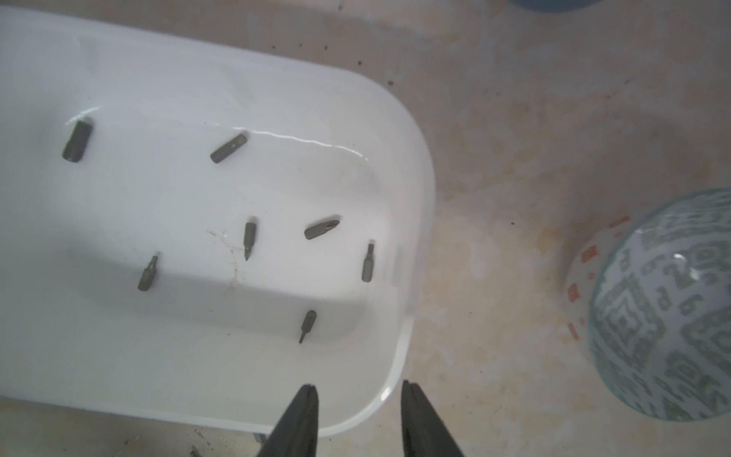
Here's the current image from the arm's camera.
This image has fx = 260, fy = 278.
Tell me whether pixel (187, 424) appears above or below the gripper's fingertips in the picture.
Below
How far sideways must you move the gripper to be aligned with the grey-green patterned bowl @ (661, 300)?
Right 21 cm
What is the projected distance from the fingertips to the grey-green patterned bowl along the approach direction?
8 cm
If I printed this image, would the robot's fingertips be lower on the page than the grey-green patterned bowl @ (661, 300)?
Yes
